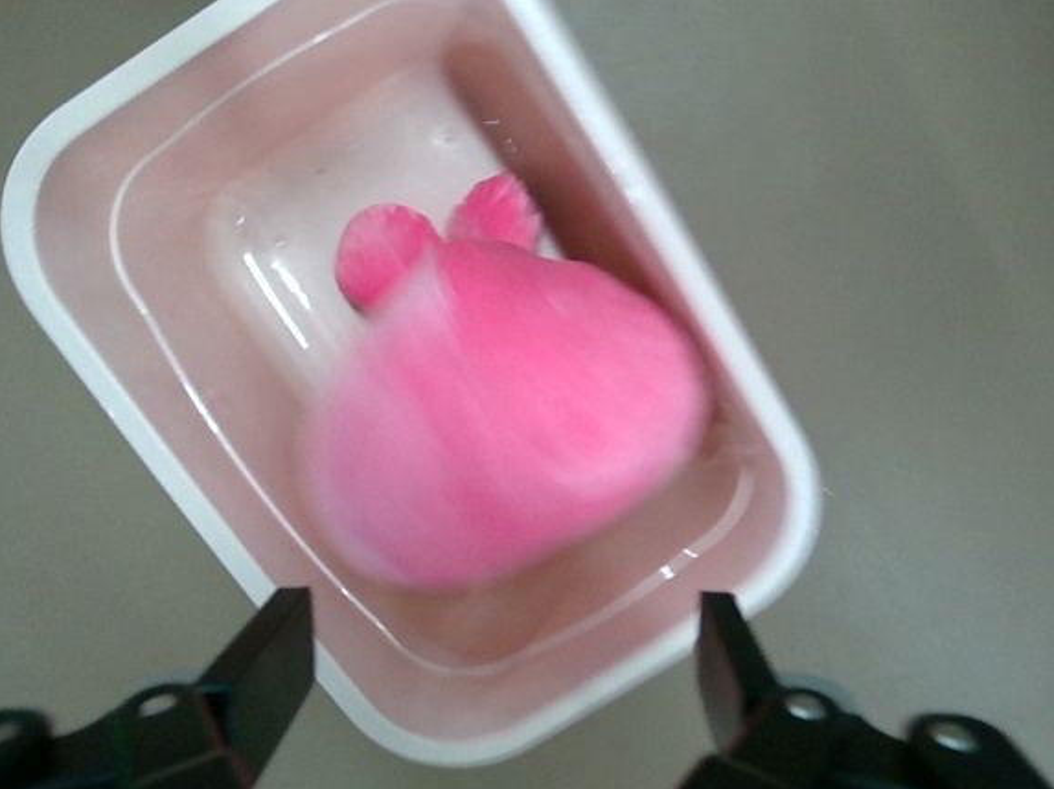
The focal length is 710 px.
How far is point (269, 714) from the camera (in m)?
0.129
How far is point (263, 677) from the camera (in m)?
0.126
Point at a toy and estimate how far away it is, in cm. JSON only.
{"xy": [510, 436], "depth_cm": 28.0}
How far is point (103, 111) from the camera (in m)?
0.283
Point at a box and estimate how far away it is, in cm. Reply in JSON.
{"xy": [78, 151], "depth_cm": 29.0}
